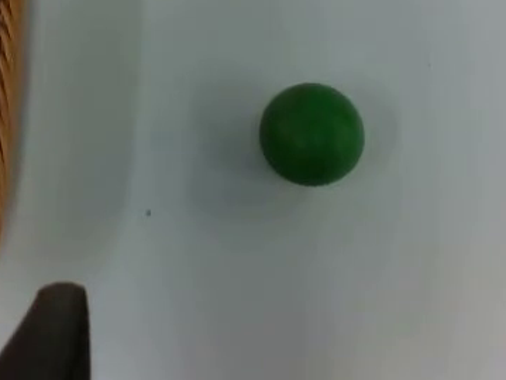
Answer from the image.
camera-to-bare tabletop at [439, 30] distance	40.7 centimeters
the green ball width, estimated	4.3 centimeters
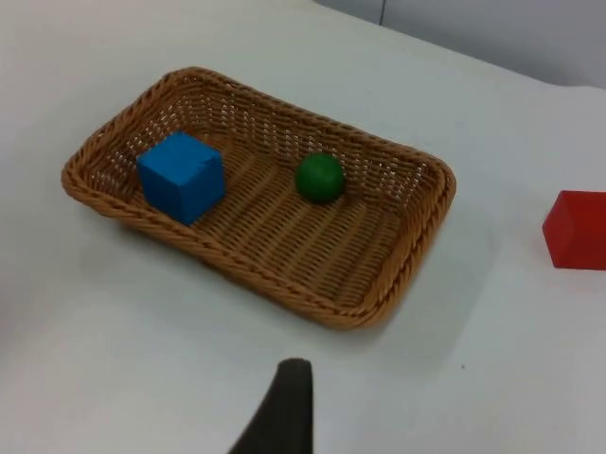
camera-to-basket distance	40.4 centimeters
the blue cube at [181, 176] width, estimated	7.6 centimeters
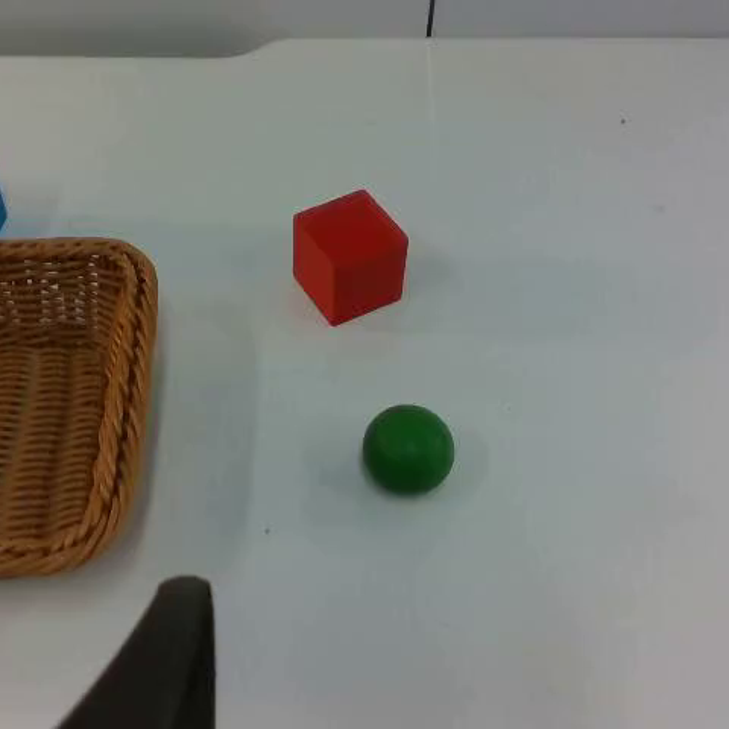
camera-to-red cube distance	50.0 centimeters
